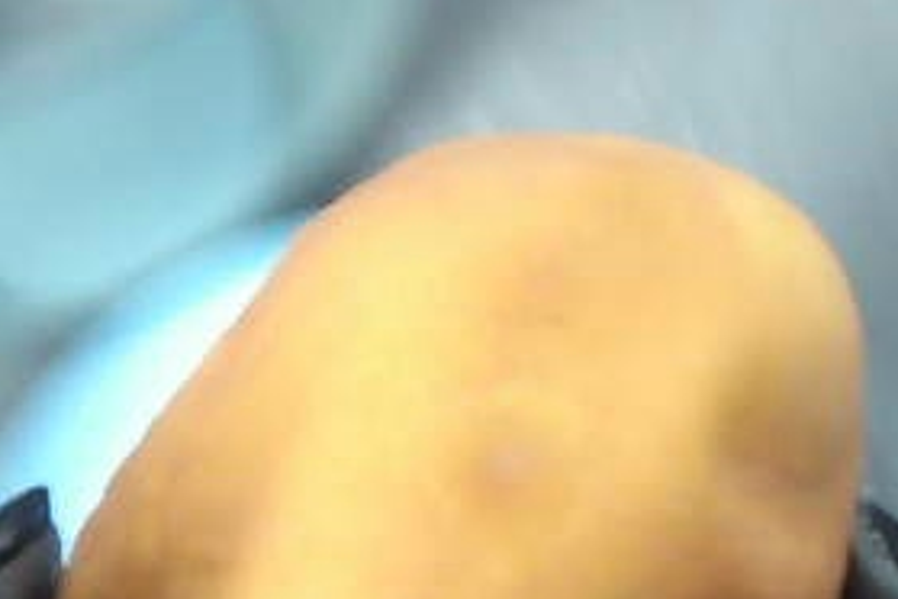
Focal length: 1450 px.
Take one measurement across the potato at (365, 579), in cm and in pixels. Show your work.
Physical span ≈ 5.9 cm
Endpoints: (65, 579), (838, 579)
Apparent span = 838 - 65 = 773 px
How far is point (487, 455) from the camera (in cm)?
9.8
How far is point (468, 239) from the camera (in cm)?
11.0
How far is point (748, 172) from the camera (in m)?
0.375
